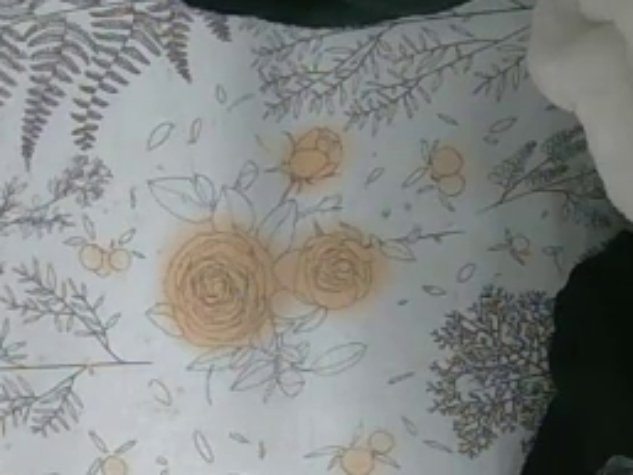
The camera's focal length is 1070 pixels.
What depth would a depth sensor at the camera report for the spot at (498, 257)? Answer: Around 36.1 centimetres.
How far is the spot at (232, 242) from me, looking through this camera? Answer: It's about 37.5 centimetres away.
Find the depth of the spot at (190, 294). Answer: Approximately 37.7 centimetres.
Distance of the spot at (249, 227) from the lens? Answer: It's 37.4 centimetres away.
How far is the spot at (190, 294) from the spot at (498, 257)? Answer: Roughly 10.8 centimetres in a straight line.
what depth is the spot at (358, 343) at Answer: The camera is 36.8 centimetres from the spot at (358, 343).
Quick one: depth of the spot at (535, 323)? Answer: I'd estimate 35.9 centimetres.
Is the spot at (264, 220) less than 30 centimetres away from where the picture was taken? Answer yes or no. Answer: no
